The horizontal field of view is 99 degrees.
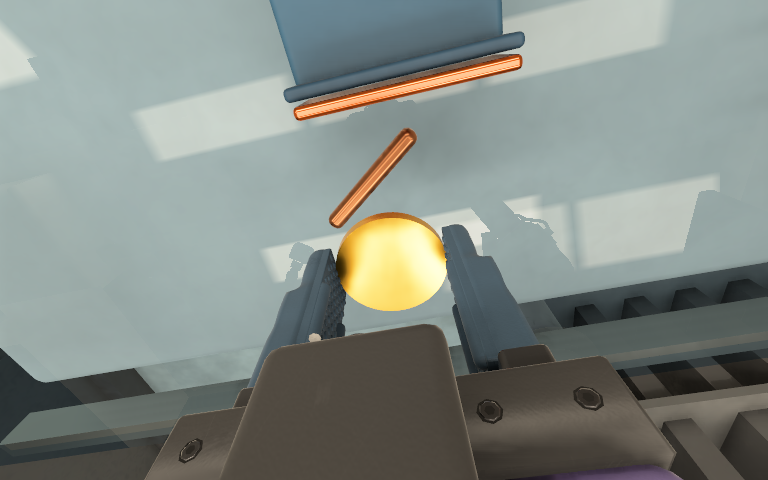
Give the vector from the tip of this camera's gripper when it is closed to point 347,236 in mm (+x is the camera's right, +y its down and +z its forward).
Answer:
(-20, -12, -12)

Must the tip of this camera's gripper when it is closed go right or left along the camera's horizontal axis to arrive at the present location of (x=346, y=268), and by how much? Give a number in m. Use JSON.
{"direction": "left", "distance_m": 0.021}

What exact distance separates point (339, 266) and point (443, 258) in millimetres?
48

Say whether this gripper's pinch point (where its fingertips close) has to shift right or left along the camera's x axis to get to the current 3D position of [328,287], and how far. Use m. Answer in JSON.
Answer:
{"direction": "left", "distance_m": 0.025}

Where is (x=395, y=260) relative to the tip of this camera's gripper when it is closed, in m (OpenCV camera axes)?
(0.002, -0.001, -0.006)

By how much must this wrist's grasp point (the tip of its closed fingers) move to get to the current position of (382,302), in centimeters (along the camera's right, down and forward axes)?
(-0.4, 2.1, 0.6)

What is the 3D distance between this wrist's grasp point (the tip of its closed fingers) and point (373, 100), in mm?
93

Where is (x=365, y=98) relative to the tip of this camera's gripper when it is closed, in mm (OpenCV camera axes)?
(-14, -90, 26)

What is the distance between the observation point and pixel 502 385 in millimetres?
66

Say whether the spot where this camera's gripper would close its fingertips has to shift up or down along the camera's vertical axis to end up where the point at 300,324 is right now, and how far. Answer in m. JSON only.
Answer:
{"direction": "down", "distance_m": 0.018}

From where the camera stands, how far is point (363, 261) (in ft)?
0.498

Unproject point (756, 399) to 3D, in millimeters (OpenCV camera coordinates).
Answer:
(820, 351, 724)

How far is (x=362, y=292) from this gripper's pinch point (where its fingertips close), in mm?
21

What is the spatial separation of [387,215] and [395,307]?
0.050 m

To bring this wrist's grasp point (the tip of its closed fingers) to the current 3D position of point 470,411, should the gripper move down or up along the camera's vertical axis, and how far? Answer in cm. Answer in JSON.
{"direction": "down", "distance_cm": 2.2}

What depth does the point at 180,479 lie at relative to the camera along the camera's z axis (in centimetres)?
6.3

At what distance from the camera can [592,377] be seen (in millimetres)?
63

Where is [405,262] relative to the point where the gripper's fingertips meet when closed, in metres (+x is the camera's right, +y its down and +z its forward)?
(0.007, 0.000, -0.006)

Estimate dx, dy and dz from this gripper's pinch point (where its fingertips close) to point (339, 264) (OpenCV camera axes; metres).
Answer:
(-0.024, 0.001, -0.005)

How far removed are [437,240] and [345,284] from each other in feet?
0.160
